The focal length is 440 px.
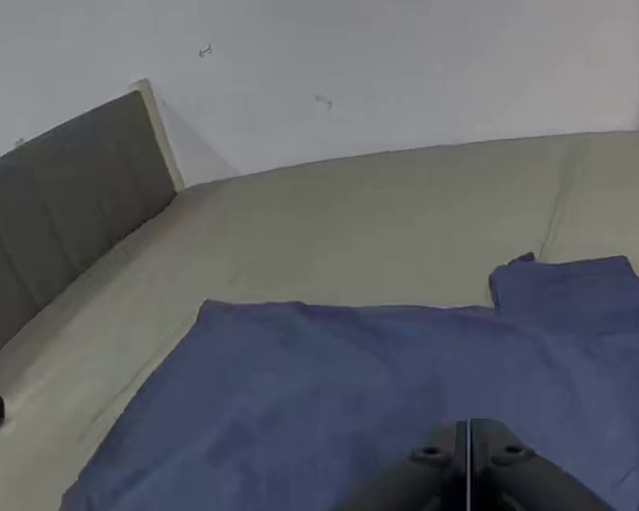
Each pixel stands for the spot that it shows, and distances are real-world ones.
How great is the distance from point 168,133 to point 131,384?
40.75 inches

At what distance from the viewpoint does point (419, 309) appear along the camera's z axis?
53.5 cm

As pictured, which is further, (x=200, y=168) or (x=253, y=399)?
(x=200, y=168)

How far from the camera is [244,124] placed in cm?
129.9

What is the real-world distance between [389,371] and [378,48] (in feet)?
2.812

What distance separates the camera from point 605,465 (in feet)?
0.907

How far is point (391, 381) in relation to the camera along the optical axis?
45.2cm

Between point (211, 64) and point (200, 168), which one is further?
point (200, 168)

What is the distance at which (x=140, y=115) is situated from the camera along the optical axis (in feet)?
4.351

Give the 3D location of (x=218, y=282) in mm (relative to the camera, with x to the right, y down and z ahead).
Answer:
(-178, 46, 780)

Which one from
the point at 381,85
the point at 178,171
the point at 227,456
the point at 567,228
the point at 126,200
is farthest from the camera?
the point at 178,171

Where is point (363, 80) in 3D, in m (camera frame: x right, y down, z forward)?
(0.097, -0.449, 1.090)

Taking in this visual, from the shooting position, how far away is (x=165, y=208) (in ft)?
4.404

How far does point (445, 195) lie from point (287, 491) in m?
0.611

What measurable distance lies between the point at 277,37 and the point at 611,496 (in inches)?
47.56

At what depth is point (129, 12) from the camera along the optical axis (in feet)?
4.100

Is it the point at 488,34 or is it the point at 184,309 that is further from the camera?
the point at 488,34

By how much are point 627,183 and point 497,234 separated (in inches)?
11.30

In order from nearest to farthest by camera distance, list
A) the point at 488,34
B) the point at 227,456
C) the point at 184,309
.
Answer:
the point at 227,456 < the point at 184,309 < the point at 488,34

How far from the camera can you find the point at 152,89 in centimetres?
136.3

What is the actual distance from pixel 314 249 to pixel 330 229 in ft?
0.232

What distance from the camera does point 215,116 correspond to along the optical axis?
132.4cm

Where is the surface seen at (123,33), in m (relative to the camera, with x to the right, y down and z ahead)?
(-0.696, -0.695, 1.299)
